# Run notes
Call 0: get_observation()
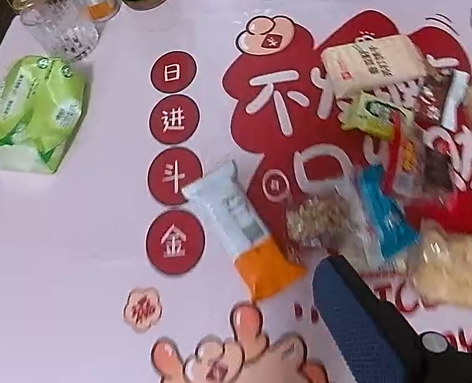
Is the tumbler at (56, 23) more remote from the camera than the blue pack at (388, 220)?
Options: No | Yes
Yes
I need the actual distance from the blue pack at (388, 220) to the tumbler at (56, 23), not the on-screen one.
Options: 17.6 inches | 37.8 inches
17.6 inches
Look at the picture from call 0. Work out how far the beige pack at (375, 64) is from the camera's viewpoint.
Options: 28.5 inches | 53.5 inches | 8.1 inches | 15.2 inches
15.2 inches
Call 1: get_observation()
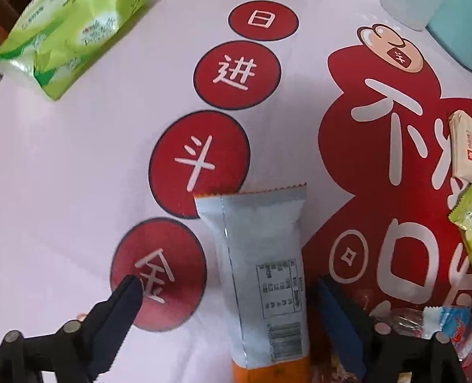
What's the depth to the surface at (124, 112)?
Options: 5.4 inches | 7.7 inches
5.4 inches
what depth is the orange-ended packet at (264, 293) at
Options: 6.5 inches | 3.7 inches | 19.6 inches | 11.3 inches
3.7 inches
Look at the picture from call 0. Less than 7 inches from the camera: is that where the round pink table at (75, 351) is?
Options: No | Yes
No
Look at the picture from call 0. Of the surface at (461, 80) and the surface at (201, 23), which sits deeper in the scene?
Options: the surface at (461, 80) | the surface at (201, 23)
the surface at (201, 23)
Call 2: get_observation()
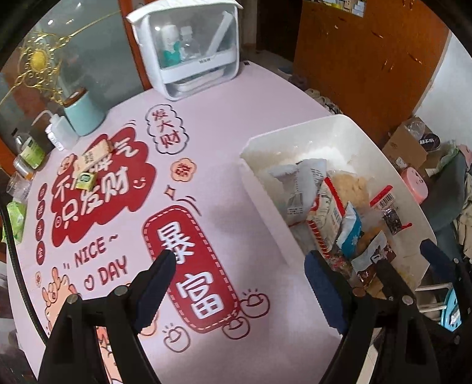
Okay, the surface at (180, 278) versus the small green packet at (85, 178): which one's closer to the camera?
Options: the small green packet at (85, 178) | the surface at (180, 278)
the surface at (180, 278)
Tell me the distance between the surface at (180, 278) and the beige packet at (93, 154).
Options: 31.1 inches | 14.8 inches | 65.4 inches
14.8 inches
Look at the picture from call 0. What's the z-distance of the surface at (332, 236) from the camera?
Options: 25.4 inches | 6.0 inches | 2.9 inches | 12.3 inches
12.3 inches
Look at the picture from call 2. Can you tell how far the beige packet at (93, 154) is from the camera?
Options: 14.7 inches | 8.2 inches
14.7 inches
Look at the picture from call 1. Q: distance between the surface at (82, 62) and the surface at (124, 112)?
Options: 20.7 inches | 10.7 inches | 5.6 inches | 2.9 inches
2.9 inches
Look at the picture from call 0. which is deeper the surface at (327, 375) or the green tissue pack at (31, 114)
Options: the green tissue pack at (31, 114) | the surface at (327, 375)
the green tissue pack at (31, 114)
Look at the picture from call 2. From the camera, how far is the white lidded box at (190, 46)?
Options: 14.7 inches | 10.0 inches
14.7 inches
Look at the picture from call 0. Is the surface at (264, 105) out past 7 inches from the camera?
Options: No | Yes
Yes
